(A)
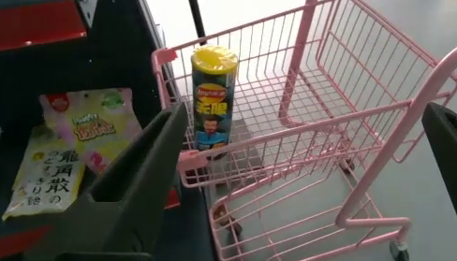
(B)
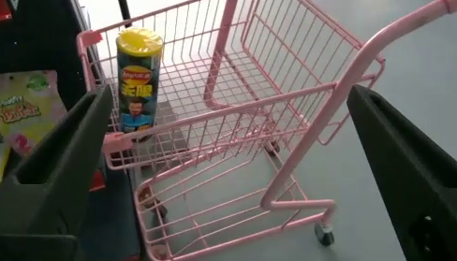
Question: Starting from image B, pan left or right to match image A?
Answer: Left.

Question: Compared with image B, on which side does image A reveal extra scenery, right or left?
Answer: Left.

